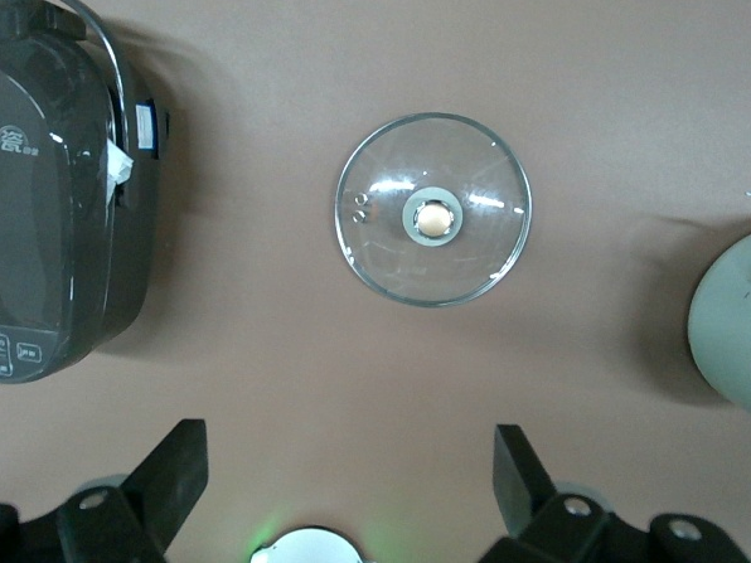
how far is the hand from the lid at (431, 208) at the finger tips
16.2 in
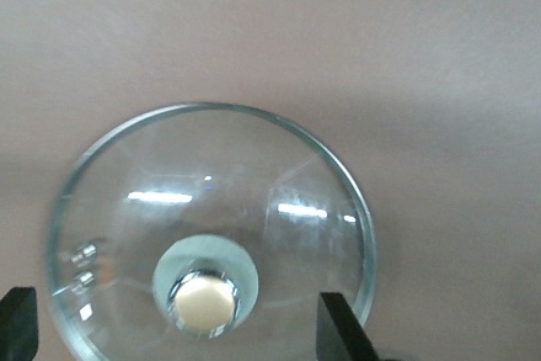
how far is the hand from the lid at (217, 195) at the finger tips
7.2 in
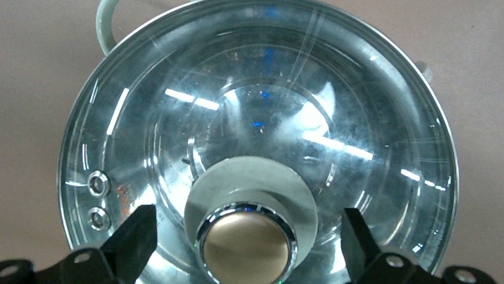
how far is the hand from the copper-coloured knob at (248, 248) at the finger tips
1.1 in
